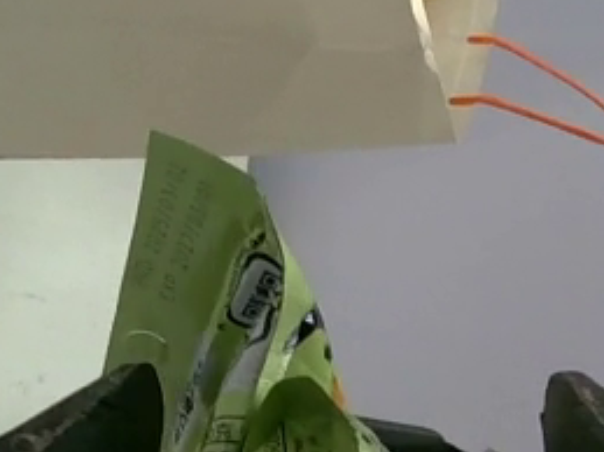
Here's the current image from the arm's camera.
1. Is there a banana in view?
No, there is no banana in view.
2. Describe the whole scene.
A shiny green packet with printed text and graphics stands near the bottom, with dark gripper fingers at the lower edges. A beige paper item with two orange cords extends across the top. Behind them are a pale whitish area on the left and a plain grey-blue surface on the right.
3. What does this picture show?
A crumpled green packet is close to the camera between dark gripper fingers, with a beige paper bag with orange cord handles above it.
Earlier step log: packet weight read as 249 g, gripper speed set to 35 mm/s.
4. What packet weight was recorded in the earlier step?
The recorded packet weight was 249 g.
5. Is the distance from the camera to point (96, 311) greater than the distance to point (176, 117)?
Yes.
